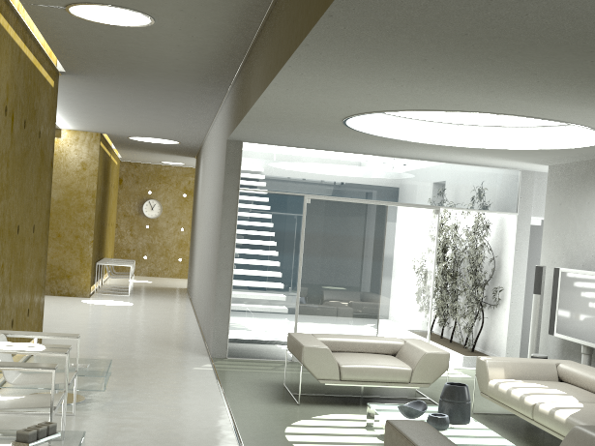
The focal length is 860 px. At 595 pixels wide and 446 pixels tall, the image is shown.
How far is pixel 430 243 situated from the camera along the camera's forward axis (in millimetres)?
11074

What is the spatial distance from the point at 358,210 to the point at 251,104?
11.4 ft

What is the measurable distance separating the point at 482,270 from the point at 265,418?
5.89 m

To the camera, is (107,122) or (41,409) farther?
(107,122)

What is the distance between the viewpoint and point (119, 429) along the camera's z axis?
6725mm

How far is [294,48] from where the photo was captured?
518 cm

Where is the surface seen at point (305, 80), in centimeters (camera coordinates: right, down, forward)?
(6, -100, 611)

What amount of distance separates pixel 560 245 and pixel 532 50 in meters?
5.83

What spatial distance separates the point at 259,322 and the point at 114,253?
50.2ft

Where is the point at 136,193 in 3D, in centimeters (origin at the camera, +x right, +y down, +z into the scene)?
(-464, -83, 2541)

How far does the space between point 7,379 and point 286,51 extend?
319cm

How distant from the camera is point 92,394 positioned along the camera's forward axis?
26.2 ft

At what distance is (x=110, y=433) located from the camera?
6.56 m

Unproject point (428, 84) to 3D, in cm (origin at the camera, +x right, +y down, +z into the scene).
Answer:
(89, -94, 582)

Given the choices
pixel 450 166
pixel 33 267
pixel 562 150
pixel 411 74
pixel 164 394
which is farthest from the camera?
pixel 450 166

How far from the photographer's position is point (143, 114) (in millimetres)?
13931

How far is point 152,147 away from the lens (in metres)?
20.0

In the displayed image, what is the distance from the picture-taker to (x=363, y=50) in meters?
4.96

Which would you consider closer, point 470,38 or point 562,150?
point 470,38

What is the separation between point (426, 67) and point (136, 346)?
706 cm

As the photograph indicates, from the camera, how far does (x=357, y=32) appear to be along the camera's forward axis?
4537 millimetres

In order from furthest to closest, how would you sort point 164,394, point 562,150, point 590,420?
point 562,150 → point 164,394 → point 590,420
